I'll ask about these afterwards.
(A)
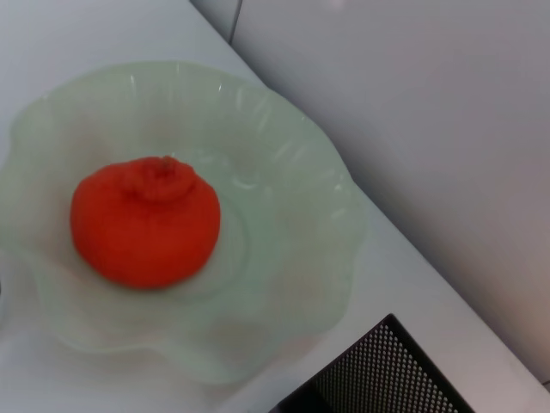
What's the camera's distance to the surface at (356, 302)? about 0.360 m
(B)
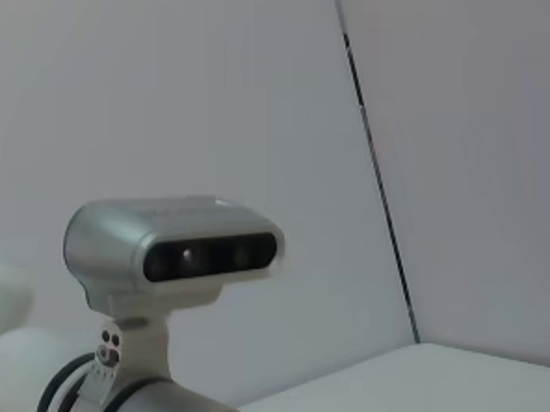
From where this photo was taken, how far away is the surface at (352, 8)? about 0.992 m
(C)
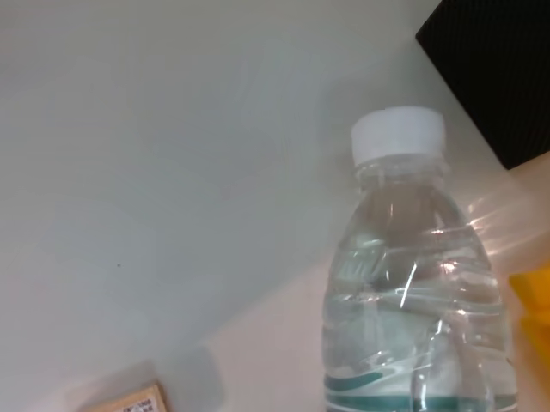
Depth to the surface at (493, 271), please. about 0.210 m
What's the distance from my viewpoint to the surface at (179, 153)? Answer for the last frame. about 0.199 m
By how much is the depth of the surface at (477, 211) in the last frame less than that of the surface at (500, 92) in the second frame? 0.630 m
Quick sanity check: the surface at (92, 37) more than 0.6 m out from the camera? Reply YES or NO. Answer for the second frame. YES
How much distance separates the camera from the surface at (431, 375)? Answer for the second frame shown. about 0.941 m
